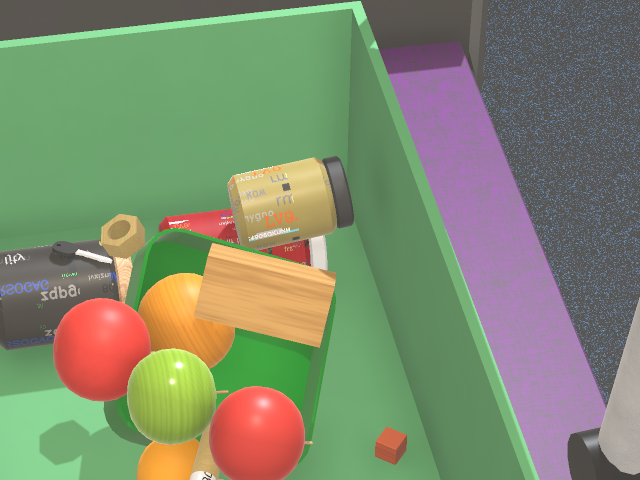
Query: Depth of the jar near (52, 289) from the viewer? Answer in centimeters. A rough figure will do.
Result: It's roughly 202 centimeters from the lens.
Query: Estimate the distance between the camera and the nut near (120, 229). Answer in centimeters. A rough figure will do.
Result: Approximately 198 centimeters.
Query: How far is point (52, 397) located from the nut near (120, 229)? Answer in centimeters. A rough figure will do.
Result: ~17 centimeters
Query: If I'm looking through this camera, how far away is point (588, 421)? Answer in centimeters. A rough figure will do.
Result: I'd estimate 203 centimeters.
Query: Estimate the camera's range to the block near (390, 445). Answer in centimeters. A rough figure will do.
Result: Looks like 197 centimeters.
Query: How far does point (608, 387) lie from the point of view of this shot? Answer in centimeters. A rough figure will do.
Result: 297 centimeters or so.
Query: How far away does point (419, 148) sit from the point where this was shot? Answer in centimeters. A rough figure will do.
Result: The depth is 229 centimeters.
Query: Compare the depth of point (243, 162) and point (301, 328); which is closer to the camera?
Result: Point (301, 328) is nearer the lens.
